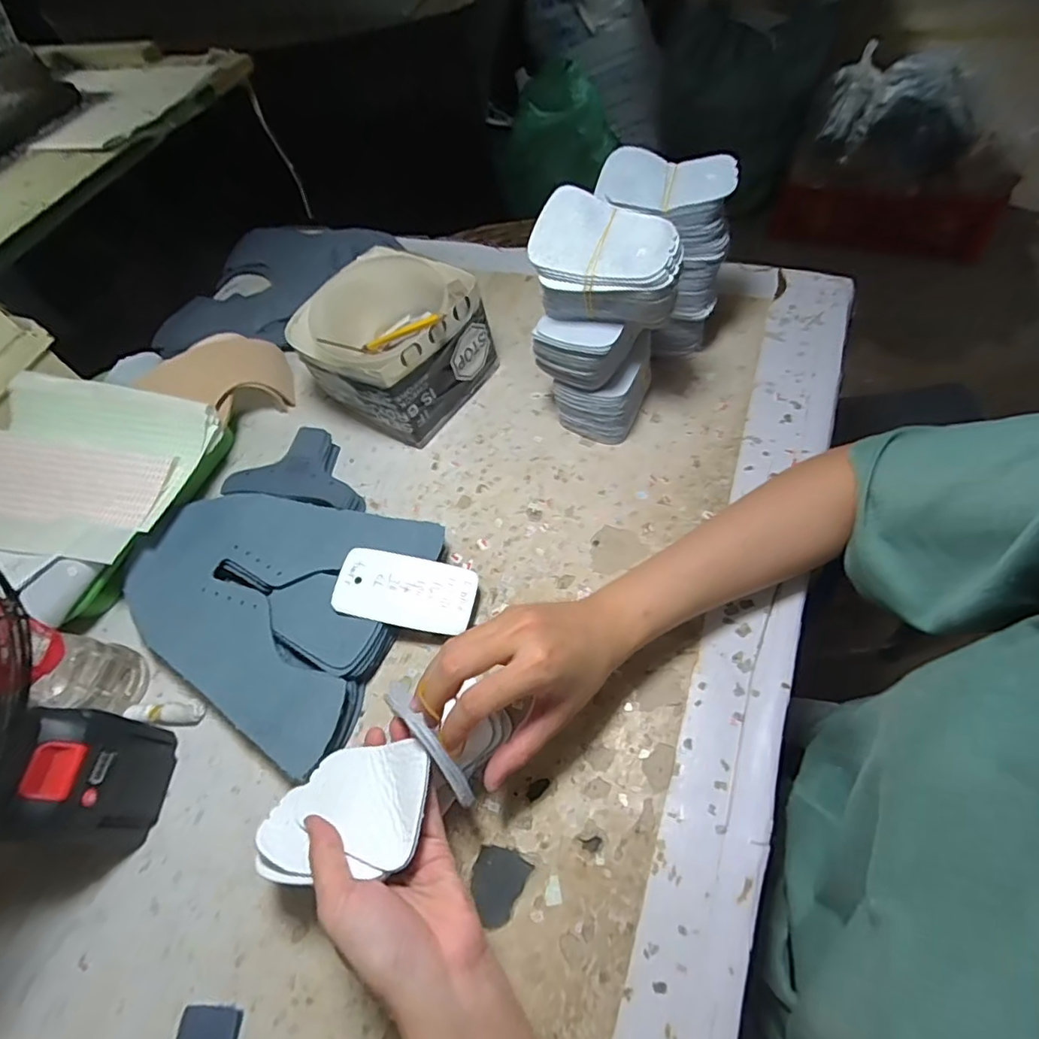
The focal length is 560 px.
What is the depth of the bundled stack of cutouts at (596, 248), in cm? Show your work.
Edges: (527, 253), (683, 253)
Actual span ≈ 11.4 cm
Span in the image = 683 − 527 = 156 px
Depth = focal length × actual span ÷ span in the image = 560 × 11.4 ÷ 156 = 40.9 cm
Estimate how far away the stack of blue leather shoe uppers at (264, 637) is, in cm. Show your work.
Edges: (423, 521), (290, 780)
Actual span ≈ 23.1 cm
Span in the image = √((423 − 290)² + (780 − 521)²) = 291 px
Depth = focal length × actual span ÷ span in the image = 560 × 23.1 ÷ 291 = 44.5 cm
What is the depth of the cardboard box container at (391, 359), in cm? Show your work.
Edges: (467, 271), (337, 403)
Actual span ≈ 17.6 cm
Span in the image = √((467 − 337)² + (403 − 271)²) = 185 px
Depth = focal length × actual span ÷ span in the image = 560 × 17.6 ÷ 185 = 53.3 cm
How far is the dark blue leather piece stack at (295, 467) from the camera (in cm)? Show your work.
Edges: (220, 488), (365, 506)
Actual span ≈ 13.7 cm
Span in the image = √((365 − 220)² + (506 − 488)²) = 146 px
Depth = focal length × actual span ÷ span in the image = 560 × 13.7 ÷ 146 = 52.5 cm
